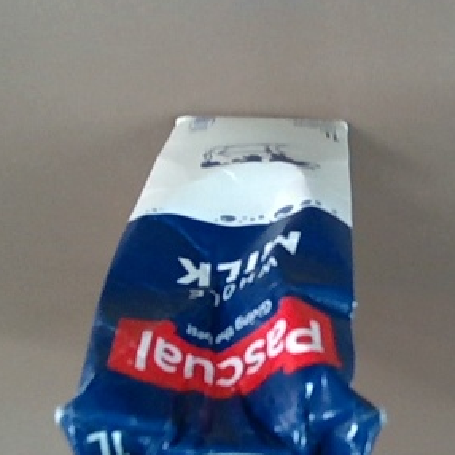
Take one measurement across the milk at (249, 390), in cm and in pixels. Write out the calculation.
Physical size: about 4.9 cm
Edges: (78, 390), (353, 390)
Apparent size = 353 - 78 = 275 px
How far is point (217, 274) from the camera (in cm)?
14.9
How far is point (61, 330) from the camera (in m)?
0.321
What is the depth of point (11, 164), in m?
0.283
